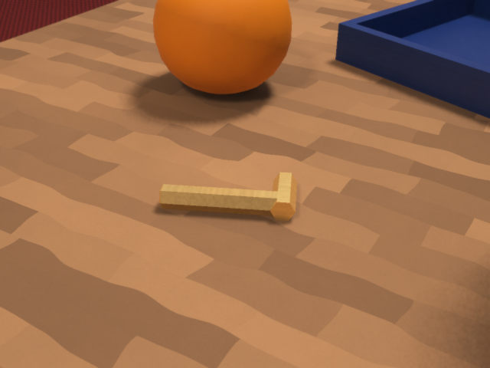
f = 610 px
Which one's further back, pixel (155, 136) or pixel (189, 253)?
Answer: pixel (155, 136)
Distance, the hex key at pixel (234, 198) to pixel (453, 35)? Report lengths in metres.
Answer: 0.226
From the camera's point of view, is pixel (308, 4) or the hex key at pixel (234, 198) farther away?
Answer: pixel (308, 4)
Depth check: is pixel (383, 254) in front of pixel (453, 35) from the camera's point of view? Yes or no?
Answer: Yes.
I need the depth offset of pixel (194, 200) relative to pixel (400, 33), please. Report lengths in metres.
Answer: -0.149
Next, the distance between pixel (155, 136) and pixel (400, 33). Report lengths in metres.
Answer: 0.178
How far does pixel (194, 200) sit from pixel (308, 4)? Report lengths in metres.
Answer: 0.265
